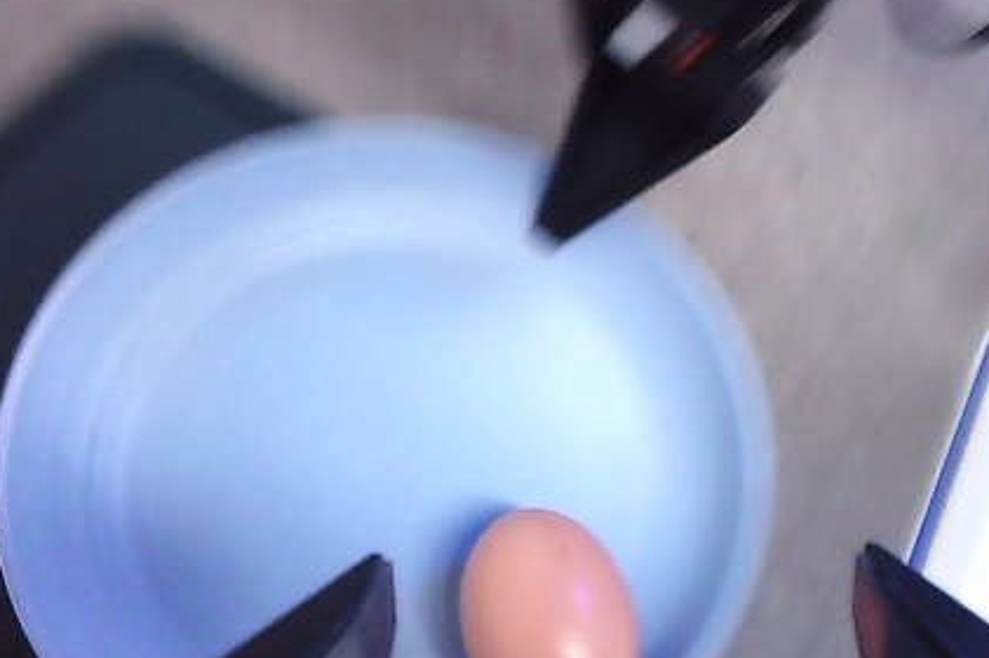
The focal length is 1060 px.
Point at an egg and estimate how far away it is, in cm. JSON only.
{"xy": [546, 598], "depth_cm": 28.6}
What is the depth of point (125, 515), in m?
0.301
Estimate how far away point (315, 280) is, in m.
0.344
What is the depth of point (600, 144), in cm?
30.4
